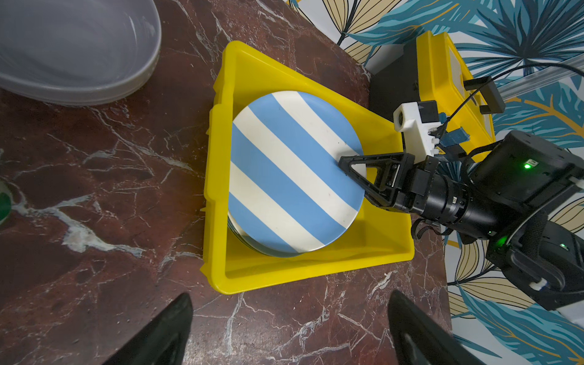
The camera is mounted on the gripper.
Prompt: How far from the camera would you say the lilac bowl is? Roughly is fine. Not visible? Then just say "None".
Response: That's 22 centimeters.

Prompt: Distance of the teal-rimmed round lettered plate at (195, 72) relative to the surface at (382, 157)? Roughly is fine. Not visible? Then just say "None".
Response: None

Prompt: Tell me the distance between the camera and the blue-and-white striped plate. Roughly is fine. Not visible? Then just say "None".
Response: It's roughly 28 centimeters from the lens.

Prompt: What's the spatial distance between the surface at (69, 219) and the surface at (439, 178)? Roughly is fine.
Response: I'd say 41 centimeters.

